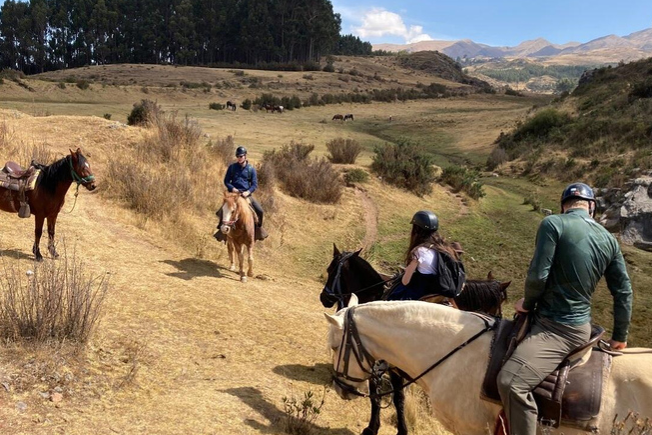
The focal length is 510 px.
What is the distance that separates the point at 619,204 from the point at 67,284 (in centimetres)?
2085

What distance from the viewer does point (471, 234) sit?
17822 millimetres

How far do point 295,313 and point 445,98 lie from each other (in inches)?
2811

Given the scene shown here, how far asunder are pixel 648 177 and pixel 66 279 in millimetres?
23117

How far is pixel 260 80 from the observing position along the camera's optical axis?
74.3 m

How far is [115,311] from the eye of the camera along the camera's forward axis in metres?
6.90

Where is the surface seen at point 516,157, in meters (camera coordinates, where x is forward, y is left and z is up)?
(33.56, -12.57, 3.95)

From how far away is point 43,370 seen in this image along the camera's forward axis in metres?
4.77

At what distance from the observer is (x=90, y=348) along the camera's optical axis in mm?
5497

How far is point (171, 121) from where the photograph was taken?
709 inches

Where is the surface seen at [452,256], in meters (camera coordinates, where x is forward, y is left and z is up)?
(5.28, -1.32, -0.41)

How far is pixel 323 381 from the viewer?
6524 millimetres

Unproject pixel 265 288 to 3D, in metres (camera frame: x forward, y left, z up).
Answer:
(10.42, 1.26, -1.46)

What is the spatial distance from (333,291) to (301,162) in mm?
13101

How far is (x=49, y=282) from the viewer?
5.48 meters

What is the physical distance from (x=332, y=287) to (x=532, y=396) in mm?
3519

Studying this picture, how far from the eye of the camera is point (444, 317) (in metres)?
4.05

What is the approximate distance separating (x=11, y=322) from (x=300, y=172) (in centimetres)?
1393

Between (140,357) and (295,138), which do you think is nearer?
(140,357)

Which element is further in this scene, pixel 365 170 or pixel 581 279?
pixel 365 170

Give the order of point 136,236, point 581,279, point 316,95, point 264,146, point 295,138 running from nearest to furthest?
point 581,279 → point 136,236 → point 264,146 → point 295,138 → point 316,95

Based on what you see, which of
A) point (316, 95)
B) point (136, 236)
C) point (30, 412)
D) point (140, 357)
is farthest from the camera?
point (316, 95)

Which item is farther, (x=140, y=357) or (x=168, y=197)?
(x=168, y=197)
